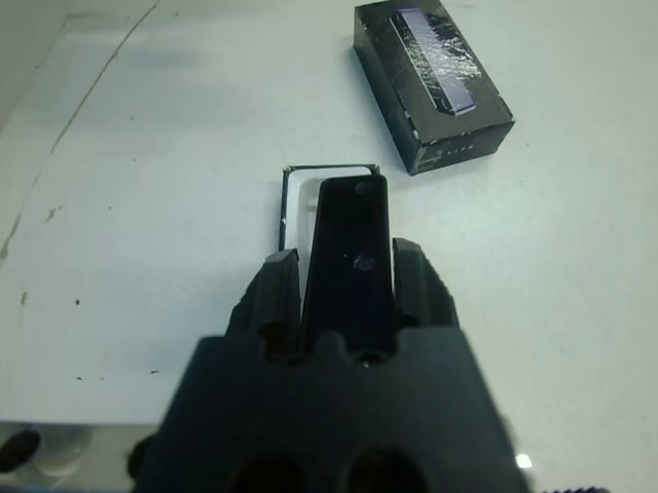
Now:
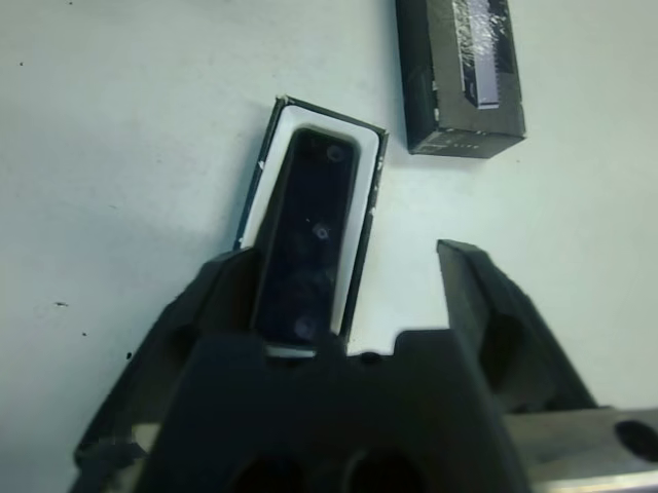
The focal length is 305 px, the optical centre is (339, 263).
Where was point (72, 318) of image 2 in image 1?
[164, 383]
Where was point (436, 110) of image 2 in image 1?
[415, 131]
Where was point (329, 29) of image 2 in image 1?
[316, 109]
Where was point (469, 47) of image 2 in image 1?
[430, 74]
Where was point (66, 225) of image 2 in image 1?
[153, 311]
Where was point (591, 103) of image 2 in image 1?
[586, 69]
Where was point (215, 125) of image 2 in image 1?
[245, 207]
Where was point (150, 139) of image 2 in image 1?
[202, 232]
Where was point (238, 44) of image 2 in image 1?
[251, 146]
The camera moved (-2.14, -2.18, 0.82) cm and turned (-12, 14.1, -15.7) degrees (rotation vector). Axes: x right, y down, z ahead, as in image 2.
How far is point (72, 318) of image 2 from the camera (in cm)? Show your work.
Match in image 1: (164, 383)
Lens distortion: small
With the camera's turn undone = (164, 383) rotated by (12, -14.1, 15.7) degrees = (35, 262)
Shift in y = 262 - 318 = -56 px
Pixels from centre = 262 - 263 = -1 px
Depth = (focal length × move down - pixels from centre × move ahead) / shift = (305 × (-2.18) - (-1) × 0.82) / (-56) = (-664.9 - (-0.82)) / (-56) = -664.08 / (-56) = 11.9 cm
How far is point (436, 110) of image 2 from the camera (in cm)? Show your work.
Match in image 1: (415, 131)
Lens distortion: small
With the camera's turn undone = (415, 131) rotated by (12, -14.1, 15.7) degrees = (387, 74)
Shift in x = 387 - 436 = -49 px
Pixels from centre = 387 - 339 = 48 px
Depth = (focal length × move right - pixels from centre × move ahead) / shift = (305 × (-2.14) - 48 × 0.82) / (-49) = (-652.7 - 39.36) / (-49) = -692.06 / (-49) = 14.1 cm
